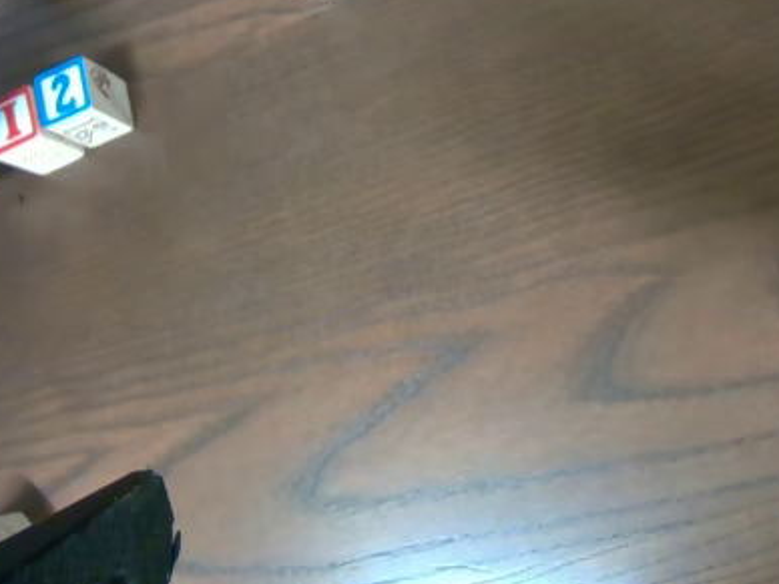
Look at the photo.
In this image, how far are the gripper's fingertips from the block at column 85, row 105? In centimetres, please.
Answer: Approx. 30.8 cm
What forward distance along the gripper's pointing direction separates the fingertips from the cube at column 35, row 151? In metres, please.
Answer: Approx. 0.248 m
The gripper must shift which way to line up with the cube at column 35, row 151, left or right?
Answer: Left
